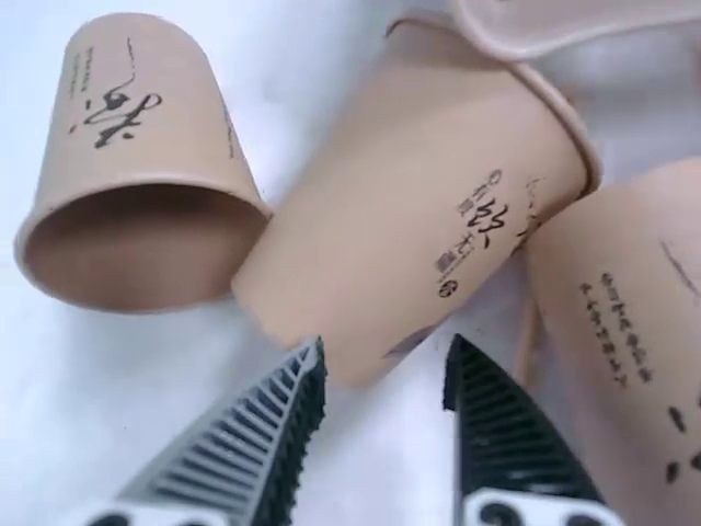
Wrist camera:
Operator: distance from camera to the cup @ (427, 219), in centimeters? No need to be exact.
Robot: about 12 centimeters
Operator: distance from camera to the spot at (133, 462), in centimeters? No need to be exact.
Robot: about 19 centimeters
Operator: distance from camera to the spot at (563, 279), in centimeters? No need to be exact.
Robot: about 12 centimeters
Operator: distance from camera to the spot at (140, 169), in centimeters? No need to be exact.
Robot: about 12 centimeters
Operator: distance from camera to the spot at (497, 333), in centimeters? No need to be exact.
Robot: about 16 centimeters
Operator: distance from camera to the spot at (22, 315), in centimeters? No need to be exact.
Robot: about 23 centimeters
